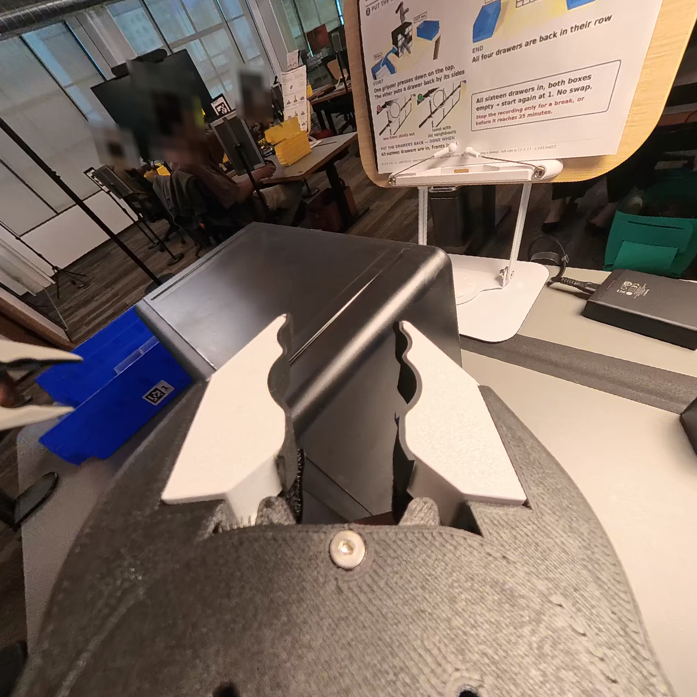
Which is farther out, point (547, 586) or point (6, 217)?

point (6, 217)

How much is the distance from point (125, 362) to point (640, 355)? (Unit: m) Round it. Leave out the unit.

0.83

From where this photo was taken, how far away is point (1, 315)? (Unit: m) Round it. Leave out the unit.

2.00

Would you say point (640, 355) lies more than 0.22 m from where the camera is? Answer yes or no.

Yes

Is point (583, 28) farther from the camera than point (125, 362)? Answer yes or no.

No

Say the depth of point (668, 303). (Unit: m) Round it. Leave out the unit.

0.31

